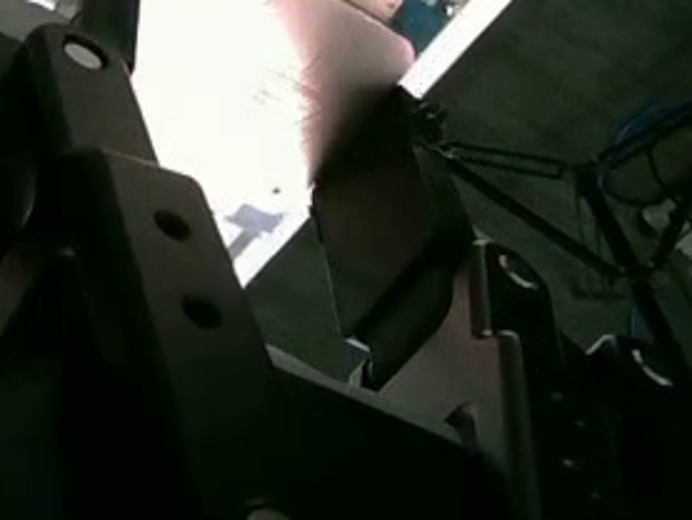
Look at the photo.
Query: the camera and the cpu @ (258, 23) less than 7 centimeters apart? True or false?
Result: false
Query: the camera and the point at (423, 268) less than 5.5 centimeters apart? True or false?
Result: false
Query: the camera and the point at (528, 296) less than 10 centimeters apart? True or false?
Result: false
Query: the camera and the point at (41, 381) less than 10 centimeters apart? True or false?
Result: true
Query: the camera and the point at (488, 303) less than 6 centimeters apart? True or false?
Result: false
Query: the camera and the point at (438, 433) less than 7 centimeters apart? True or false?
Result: false
